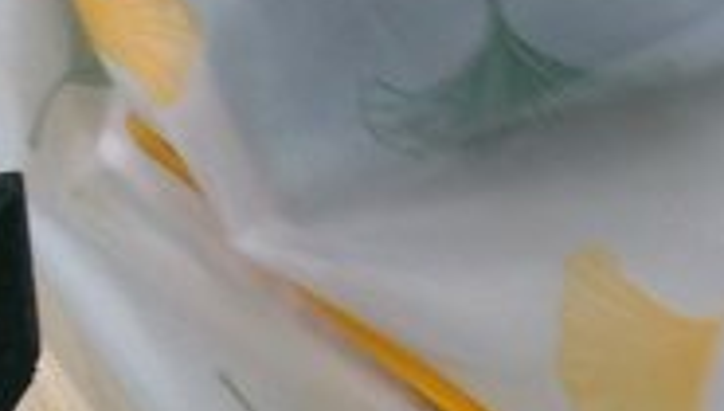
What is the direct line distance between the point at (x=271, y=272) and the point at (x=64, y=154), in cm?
6.0 cm.
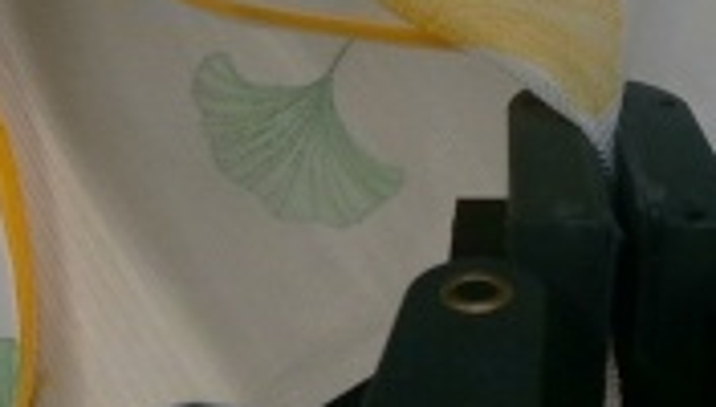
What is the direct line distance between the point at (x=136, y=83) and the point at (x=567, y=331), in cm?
15.0 cm.
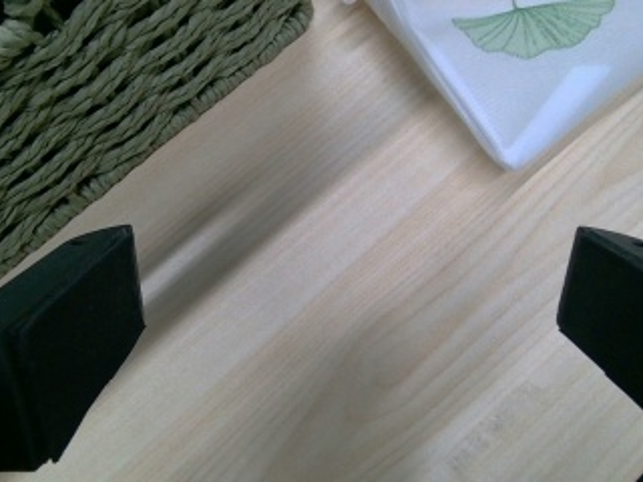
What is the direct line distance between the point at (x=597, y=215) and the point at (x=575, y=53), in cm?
6.6 cm.
